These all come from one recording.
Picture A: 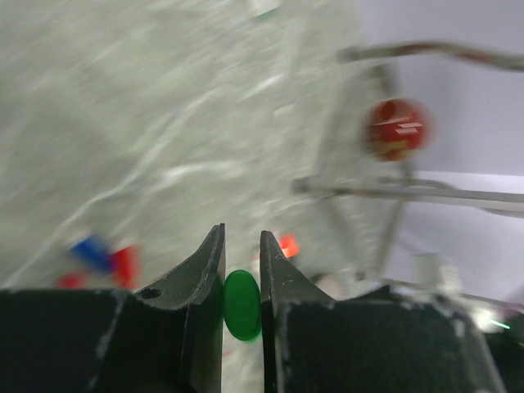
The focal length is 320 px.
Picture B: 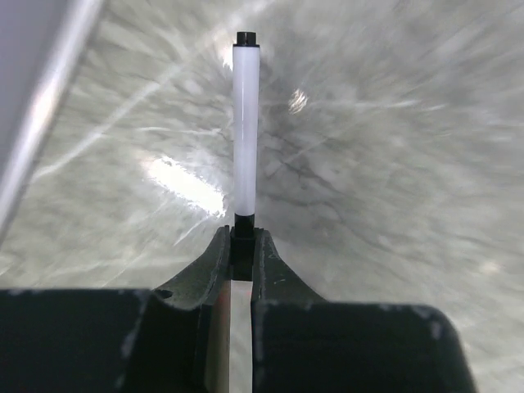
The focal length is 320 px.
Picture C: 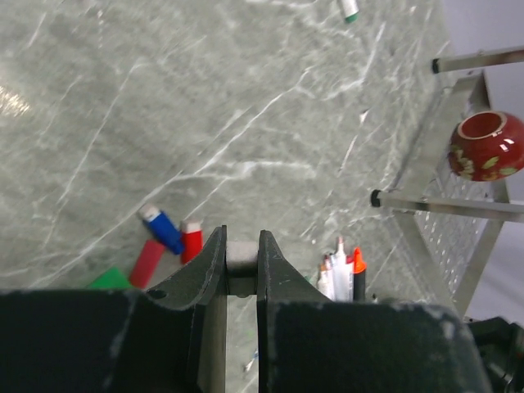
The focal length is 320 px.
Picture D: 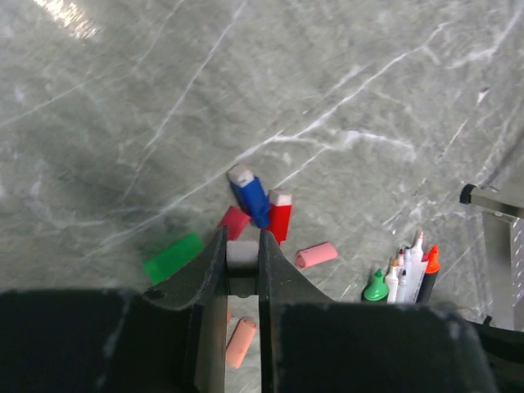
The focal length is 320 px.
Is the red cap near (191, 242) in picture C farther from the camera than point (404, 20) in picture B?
yes
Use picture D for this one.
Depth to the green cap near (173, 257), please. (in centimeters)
16.1 centimeters
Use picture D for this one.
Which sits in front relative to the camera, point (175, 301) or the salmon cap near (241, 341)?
point (175, 301)
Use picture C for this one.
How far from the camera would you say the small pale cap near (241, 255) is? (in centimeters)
11.9 centimeters
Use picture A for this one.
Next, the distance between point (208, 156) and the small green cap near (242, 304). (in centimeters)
19.8 centimeters
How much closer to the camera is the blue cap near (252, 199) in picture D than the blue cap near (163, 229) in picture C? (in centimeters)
3.3 centimeters
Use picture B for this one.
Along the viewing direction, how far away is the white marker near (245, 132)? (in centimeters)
11.9 centimeters
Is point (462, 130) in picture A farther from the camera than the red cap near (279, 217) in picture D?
yes
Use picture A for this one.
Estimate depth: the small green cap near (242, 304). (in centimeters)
12.0 centimeters
